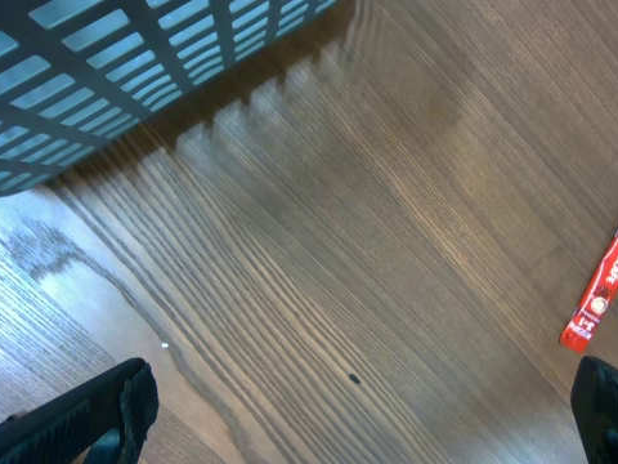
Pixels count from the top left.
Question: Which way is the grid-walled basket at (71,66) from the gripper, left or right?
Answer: left

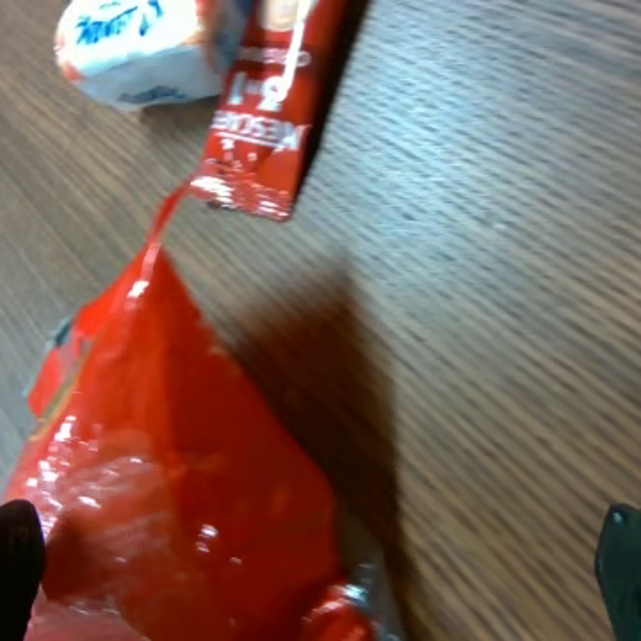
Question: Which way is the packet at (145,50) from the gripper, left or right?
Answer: left

